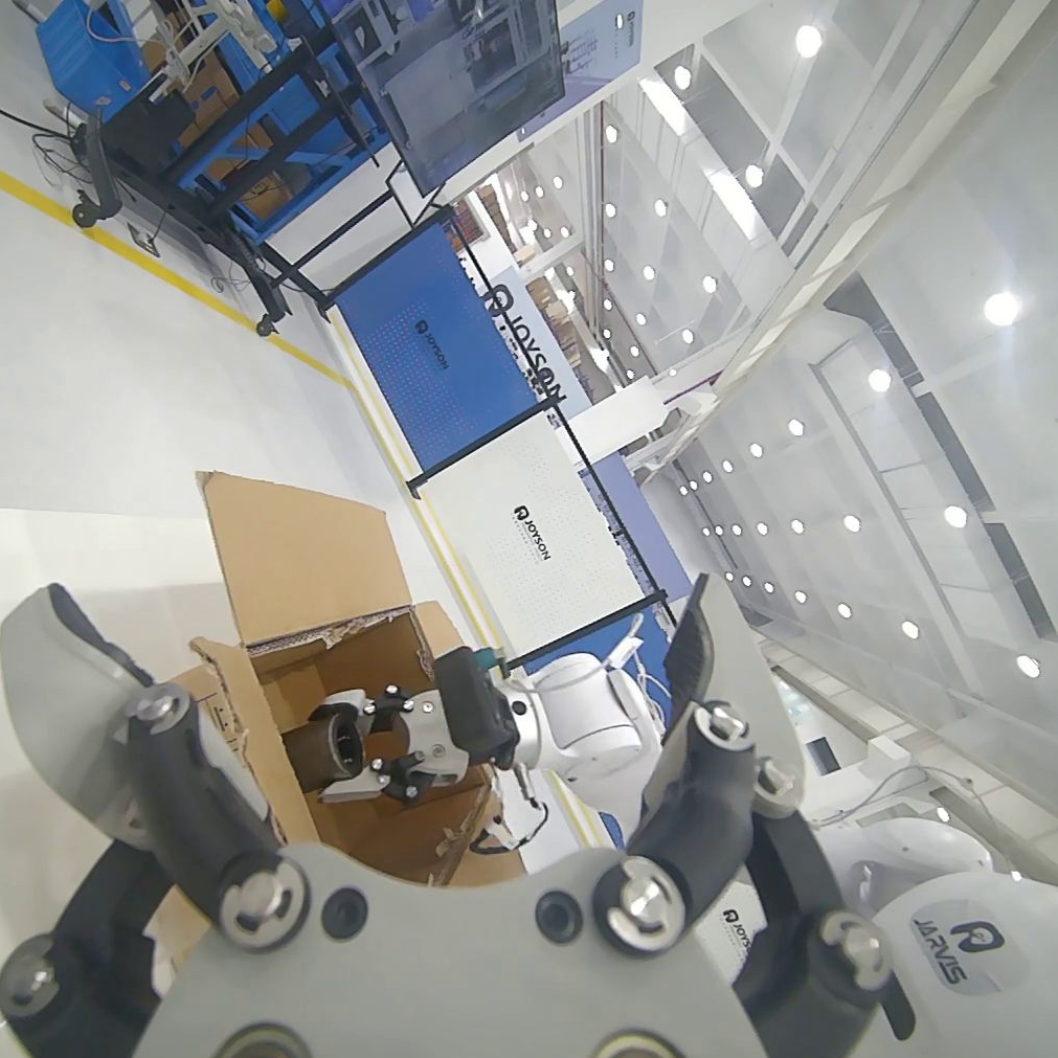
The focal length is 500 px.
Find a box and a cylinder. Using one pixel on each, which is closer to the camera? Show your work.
Box: at (314, 581), depth: about 41.9 cm
Cylinder: at (323, 749), depth: about 38.0 cm
Comparison: 38.0 < 41.9
Closer: cylinder
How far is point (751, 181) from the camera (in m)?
4.38
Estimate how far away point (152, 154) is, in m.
1.77
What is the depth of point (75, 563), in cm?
41.2
